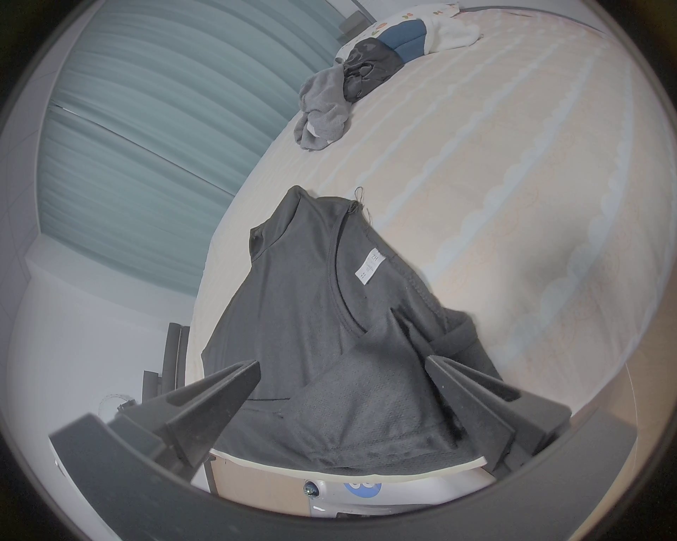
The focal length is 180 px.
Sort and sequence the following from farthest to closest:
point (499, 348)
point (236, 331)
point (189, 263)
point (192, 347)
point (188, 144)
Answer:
1. point (189, 263)
2. point (188, 144)
3. point (192, 347)
4. point (236, 331)
5. point (499, 348)

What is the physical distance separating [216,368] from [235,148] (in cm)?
148.3

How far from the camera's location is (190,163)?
1053 millimetres

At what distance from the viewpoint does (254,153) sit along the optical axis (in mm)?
1208

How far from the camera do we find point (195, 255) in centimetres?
168.3

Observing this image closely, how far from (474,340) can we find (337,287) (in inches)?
5.05

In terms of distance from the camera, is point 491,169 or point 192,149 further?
point 192,149

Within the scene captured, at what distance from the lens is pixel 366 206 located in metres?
0.203

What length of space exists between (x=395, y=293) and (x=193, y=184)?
1.780 meters

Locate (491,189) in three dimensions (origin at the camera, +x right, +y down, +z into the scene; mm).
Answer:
(123, -65, 112)

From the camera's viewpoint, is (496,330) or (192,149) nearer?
(496,330)

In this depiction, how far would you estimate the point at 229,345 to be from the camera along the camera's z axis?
0.340m

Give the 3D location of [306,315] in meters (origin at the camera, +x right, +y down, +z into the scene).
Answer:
(-0.036, 0.051, 0.204)

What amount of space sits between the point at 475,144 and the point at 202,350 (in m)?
0.855

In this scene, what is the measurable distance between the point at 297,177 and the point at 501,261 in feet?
1.343

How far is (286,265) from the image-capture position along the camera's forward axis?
0.272m

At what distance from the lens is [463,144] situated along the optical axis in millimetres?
138

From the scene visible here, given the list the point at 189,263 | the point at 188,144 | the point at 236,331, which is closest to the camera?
the point at 236,331

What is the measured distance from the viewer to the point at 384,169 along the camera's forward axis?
0.667 feet

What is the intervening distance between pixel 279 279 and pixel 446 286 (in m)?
0.228

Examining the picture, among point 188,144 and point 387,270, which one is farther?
point 188,144

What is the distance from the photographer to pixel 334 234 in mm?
213

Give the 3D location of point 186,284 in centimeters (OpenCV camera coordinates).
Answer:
(-191.6, 17.2, 189.7)
